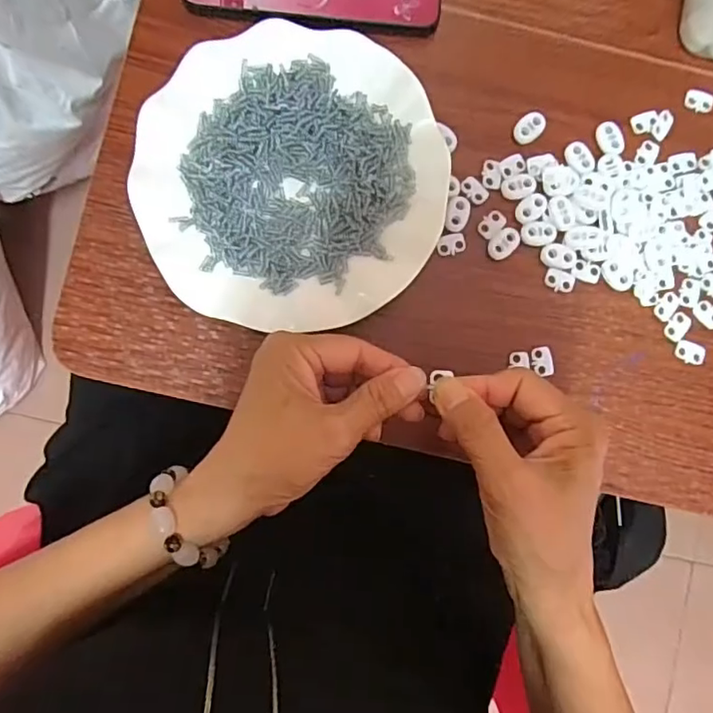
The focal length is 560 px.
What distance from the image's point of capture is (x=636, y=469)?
1.172 feet

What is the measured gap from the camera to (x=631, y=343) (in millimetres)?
363

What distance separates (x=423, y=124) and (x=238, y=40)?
0.13 m

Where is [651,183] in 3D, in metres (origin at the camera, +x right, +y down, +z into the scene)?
(0.193, -0.114, 0.366)

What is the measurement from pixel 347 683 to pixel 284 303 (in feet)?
0.83

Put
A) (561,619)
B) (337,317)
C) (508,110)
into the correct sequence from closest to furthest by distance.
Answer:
1. (561,619)
2. (337,317)
3. (508,110)

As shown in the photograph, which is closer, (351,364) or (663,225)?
(351,364)

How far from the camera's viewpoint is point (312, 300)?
0.34 metres

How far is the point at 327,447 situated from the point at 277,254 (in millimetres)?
139

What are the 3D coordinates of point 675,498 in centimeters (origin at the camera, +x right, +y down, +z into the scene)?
(20.6, 9.1, 36.0)

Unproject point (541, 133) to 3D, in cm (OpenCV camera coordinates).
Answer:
(12.1, -14.6, 36.6)

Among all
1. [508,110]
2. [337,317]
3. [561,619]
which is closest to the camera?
[561,619]

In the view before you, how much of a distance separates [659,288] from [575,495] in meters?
0.17

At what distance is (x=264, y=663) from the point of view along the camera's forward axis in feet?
1.16

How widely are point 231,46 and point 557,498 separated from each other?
320 millimetres

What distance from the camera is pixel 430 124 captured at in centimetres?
34.5

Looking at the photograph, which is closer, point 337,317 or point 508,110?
point 337,317

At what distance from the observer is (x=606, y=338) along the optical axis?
0.36 m

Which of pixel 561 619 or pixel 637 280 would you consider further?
pixel 637 280

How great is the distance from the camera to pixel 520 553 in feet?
0.85

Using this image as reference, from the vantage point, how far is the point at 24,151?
66.0cm

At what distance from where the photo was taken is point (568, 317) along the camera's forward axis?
0.36 m
